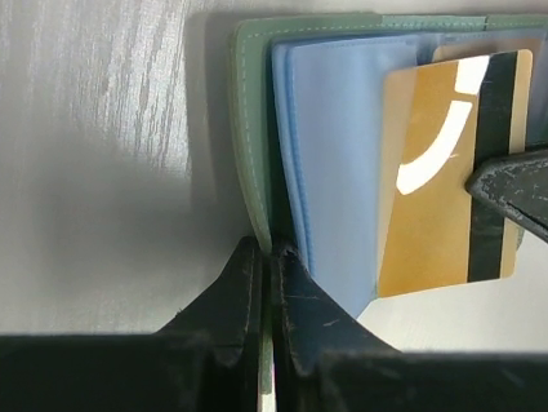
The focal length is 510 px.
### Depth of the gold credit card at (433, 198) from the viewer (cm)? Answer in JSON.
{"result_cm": 16.9}

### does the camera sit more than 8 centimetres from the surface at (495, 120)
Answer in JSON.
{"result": true}

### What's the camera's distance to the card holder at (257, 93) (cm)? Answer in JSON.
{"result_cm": 12.0}

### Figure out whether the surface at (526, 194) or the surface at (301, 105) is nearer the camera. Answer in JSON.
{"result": "surface at (301, 105)"}

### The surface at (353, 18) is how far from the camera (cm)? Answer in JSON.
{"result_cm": 13.8}

